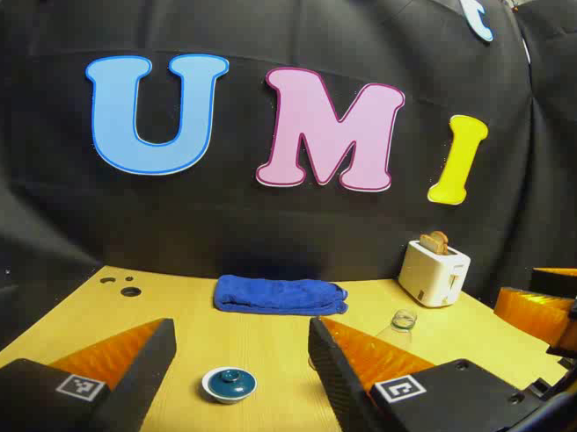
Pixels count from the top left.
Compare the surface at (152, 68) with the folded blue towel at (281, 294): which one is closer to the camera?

the surface at (152, 68)

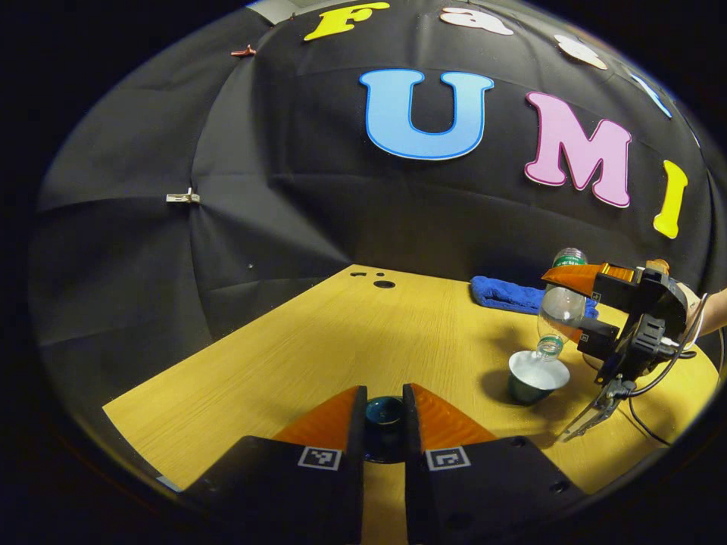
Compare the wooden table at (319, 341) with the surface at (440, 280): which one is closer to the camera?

the wooden table at (319, 341)

